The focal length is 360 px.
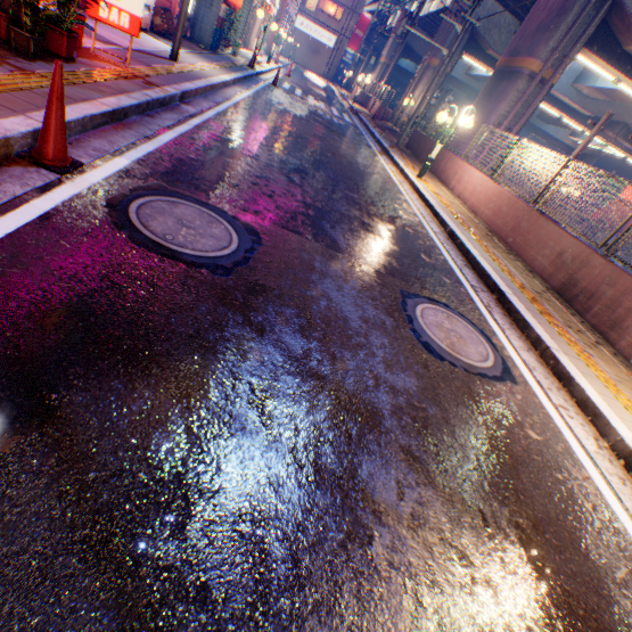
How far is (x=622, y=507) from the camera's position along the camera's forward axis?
10.6 ft

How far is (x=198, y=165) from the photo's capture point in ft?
15.9

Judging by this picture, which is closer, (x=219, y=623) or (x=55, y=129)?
(x=219, y=623)

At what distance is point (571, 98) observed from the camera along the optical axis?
26.7 metres

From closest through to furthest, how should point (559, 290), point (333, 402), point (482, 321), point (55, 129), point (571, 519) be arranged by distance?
point (333, 402) < point (571, 519) < point (55, 129) < point (482, 321) < point (559, 290)

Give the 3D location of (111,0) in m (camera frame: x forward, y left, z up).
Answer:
(5.70, 3.38, 5.20)

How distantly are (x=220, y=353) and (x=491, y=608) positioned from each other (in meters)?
2.05

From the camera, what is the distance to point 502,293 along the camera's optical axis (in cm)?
603

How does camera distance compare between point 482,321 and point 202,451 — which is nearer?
point 202,451

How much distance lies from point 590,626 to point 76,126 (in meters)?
5.81

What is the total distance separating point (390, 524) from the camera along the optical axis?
81.3 inches

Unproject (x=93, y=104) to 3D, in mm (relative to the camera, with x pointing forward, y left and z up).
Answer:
(4242, 2704, 2580)

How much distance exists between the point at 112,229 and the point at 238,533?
2486mm

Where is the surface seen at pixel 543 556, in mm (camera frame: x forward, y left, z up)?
(2416, -1434, -1513)

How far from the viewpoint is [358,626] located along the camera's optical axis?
63.7 inches

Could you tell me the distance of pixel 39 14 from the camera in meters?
4.52

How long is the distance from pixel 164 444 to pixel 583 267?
8.09 metres

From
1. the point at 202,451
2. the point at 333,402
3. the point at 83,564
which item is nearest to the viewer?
the point at 83,564

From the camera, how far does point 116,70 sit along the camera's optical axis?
5.87m

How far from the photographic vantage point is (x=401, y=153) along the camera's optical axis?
1652 centimetres

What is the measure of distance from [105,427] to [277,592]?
1.07 meters

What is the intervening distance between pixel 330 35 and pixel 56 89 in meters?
61.5

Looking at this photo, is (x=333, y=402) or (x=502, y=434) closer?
(x=333, y=402)
